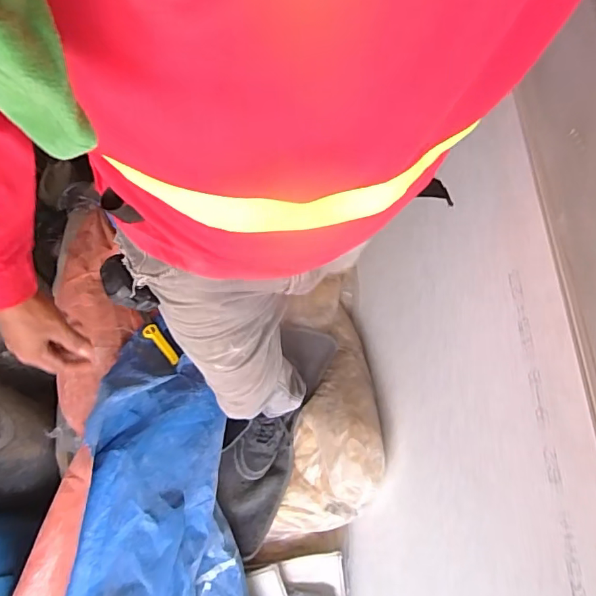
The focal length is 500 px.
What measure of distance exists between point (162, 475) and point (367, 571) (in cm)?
57.3

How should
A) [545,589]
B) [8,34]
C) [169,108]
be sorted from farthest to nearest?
1. [545,589]
2. [169,108]
3. [8,34]

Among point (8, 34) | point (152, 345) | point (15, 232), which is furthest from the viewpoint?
point (152, 345)

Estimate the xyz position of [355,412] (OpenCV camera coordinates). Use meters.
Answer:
(0.129, 0.257, 1.119)

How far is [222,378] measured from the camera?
737mm

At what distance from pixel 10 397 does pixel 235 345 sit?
0.82m

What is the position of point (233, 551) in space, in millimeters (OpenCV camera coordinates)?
(-143, 564, 1107)

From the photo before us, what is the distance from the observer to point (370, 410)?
3.764 feet

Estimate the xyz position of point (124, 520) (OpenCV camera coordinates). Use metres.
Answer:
(-0.343, 0.441, 0.986)

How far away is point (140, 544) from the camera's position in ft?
3.17

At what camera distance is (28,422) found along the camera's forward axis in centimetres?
122.0

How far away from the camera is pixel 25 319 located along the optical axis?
0.53 metres

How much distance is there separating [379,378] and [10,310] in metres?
0.89

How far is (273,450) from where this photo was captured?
4.047ft

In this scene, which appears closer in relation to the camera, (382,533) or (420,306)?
(420,306)

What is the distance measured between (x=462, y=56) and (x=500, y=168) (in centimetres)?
50.8

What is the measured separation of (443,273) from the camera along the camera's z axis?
2.897 ft

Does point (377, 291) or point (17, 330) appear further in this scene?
point (377, 291)

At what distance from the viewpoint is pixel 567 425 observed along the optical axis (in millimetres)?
493

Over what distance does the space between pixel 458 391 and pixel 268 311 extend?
0.34 meters

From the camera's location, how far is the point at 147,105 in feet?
0.80

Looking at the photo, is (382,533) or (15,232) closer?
(15,232)

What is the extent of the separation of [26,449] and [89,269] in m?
0.48
